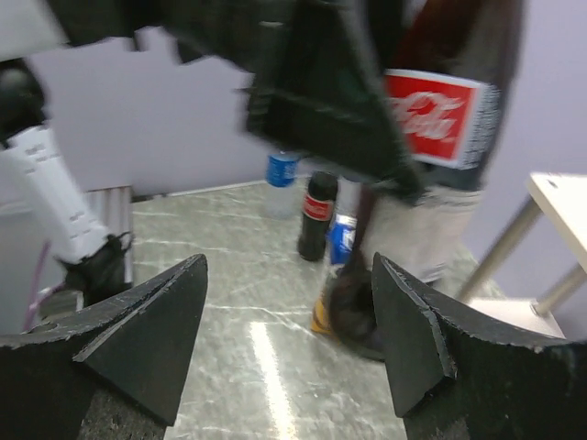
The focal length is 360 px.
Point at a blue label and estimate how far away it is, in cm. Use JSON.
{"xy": [282, 167], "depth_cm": 72.5}
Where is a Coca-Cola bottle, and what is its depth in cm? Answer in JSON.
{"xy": [451, 71], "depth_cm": 14.5}
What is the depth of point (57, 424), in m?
0.064
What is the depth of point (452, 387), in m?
0.068
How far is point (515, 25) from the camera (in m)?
0.143
